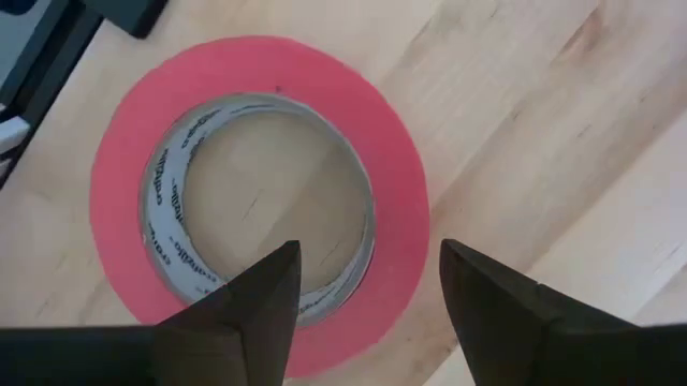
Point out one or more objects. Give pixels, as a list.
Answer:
- red band (392, 229)

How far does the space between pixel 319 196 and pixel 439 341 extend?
77 millimetres

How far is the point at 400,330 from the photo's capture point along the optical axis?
0.14 meters

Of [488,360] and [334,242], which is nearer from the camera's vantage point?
[488,360]

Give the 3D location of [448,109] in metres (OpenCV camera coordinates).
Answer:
(0.041, -0.032, 0.132)

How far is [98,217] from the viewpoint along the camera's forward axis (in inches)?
4.68

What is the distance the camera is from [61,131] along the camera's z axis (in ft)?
0.46

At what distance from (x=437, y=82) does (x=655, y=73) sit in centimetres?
7.9

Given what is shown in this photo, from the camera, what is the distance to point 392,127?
0.11m

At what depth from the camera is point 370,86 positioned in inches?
4.25

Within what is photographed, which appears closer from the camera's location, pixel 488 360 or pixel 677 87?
pixel 488 360

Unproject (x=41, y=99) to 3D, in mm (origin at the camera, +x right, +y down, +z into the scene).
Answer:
(-120, -38, 138)

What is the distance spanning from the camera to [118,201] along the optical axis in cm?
11.8

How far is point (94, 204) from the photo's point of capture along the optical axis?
0.12 m

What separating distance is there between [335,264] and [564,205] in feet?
0.30

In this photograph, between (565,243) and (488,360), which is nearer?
(488,360)

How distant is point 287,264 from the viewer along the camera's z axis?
3.33 inches

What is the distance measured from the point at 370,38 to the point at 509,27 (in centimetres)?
5.1
